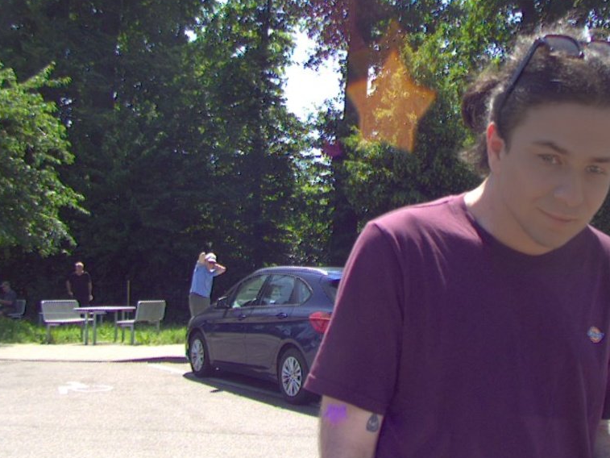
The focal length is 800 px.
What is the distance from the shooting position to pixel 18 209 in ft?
59.8

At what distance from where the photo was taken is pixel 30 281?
30033mm

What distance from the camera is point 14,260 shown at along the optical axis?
29169 millimetres

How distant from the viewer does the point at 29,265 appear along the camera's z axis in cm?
3022

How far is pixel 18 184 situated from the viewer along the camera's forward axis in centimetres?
1826

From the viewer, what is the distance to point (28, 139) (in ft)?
63.1

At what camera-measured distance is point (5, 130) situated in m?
19.3
